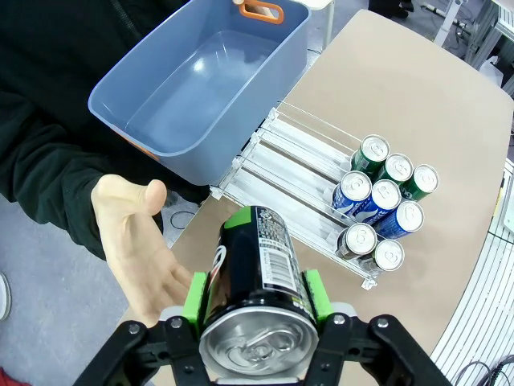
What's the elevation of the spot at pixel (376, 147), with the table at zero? 0.140 m.
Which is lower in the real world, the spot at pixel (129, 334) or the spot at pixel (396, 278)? The spot at pixel (396, 278).
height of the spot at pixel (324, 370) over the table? 0.491 m.
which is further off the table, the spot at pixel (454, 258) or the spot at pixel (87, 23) The spot at pixel (87, 23).
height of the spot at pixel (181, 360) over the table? 0.491 m.
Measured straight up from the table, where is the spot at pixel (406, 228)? 0.144 m.
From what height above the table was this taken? 0.581 m.
